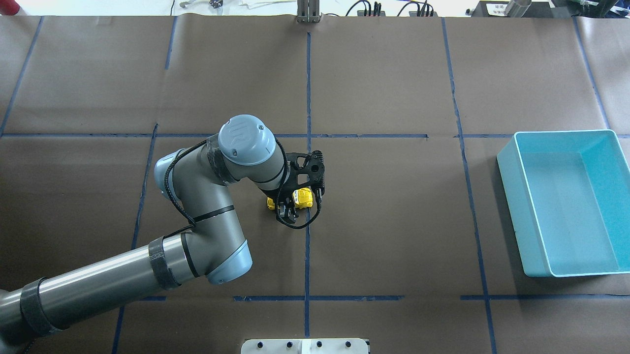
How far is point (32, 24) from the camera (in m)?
1.023
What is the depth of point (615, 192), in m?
0.800
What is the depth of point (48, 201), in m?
0.825
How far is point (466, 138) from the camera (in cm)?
89.9
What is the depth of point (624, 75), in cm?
97.6
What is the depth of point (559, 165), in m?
0.866
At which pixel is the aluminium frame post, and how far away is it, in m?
(308, 11), 0.990 m
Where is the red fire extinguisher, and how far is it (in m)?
(7, 7), 1.141 m
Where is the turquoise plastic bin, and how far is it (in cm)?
(567, 192), 83.9 cm
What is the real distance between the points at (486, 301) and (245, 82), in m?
0.807
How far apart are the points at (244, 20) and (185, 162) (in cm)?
67.4
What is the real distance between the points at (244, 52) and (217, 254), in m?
0.663
